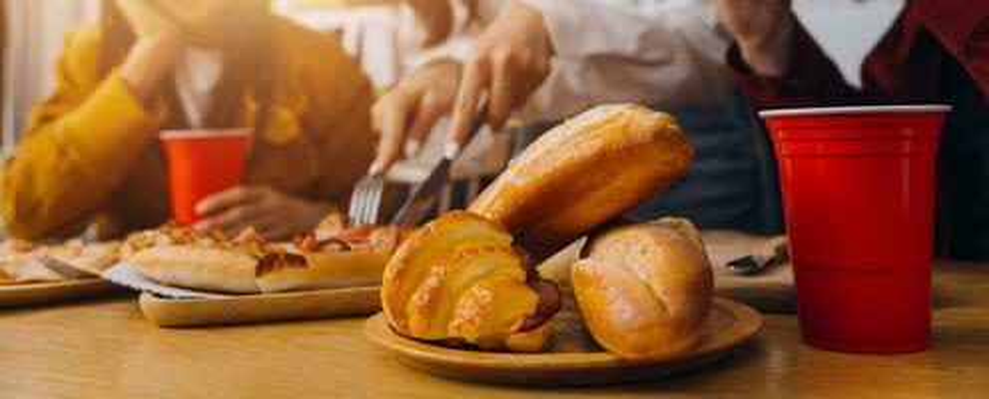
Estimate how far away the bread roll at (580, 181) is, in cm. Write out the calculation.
Edge pixels: (496, 222), (675, 117)
Actual size ≈ 14.2 cm
Size in the image = √((675 − 496)² + (222 − 117)²) = 208 px
Focal length ≈ 880 px
Depth = focal length × actual size ÷ size in the image = 880 × 14.2 ÷ 208 = 60.1 cm
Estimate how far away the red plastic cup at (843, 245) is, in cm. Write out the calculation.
Edge pixels: (854, 105), (854, 352)
Actual size ≈ 15.9 cm
Size in the image = 352 − 105 = 247 px
Depth = focal length × actual size ÷ size in the image = 880 × 15.9 ÷ 247 = 56.6 cm
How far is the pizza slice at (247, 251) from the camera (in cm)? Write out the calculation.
Edge pixels: (119, 260), (399, 242)
Actual size ≈ 25.0 cm
Size in the image = √((399 − 119)² + (260 − 242)²) = 281 px
Depth = focal length × actual size ÷ size in the image = 880 × 25.0 ÷ 281 = 78.3 cm
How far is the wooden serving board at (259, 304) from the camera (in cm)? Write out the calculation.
Edge pixels: (140, 310), (380, 305)
Actual size ≈ 20.4 cm
Size in the image = √((380 − 140)² + (310 − 305)²) = 240 px
Depth = focal length × actual size ÷ size in the image = 880 × 20.4 ÷ 240 = 74.8 cm
